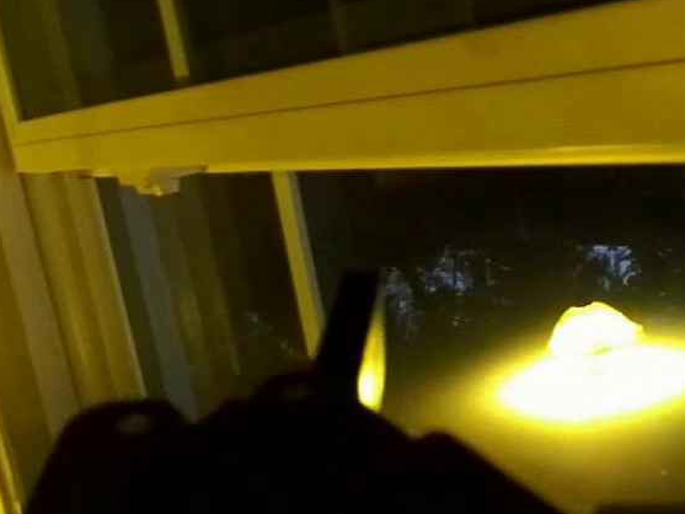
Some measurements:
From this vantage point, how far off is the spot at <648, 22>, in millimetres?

182

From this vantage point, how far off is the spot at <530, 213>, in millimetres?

310

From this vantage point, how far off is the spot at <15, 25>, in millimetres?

594

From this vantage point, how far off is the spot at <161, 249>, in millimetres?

662

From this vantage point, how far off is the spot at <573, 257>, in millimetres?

300

